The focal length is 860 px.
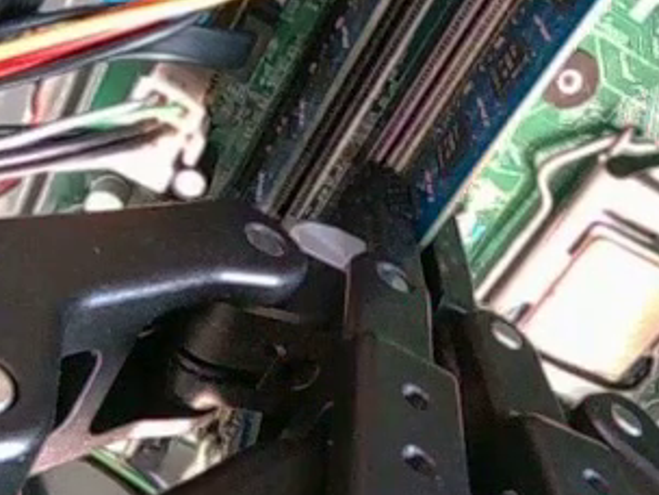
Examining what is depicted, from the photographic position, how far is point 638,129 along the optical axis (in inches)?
6.88

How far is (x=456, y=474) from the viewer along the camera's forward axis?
0.088 m

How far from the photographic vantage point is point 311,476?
0.285 feet

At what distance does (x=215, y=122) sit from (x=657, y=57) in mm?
87

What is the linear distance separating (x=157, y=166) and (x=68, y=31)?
4.1 centimetres

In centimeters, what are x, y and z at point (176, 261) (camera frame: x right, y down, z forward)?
(-1.9, 0.2, 10.4)

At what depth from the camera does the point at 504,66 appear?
150 millimetres

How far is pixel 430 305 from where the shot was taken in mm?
136

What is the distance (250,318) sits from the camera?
10.9 centimetres

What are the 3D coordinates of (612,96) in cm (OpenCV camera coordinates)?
(5.6, -3.0, 17.2)

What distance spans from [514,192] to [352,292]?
0.241 ft

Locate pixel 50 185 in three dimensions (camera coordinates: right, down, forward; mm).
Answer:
(-60, -13, 186)

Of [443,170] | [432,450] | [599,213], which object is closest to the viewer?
[432,450]

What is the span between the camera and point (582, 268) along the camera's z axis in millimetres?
186

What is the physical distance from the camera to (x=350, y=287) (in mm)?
122

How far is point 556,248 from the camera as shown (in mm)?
183

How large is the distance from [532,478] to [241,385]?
0.038 metres

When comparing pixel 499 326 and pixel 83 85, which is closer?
pixel 499 326

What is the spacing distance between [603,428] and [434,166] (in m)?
0.061

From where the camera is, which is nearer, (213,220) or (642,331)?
(213,220)

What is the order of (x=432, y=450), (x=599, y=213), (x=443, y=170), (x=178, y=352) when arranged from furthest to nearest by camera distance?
(x=599, y=213) → (x=443, y=170) → (x=178, y=352) → (x=432, y=450)

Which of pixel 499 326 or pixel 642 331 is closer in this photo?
pixel 499 326

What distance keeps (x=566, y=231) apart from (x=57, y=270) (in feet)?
0.390
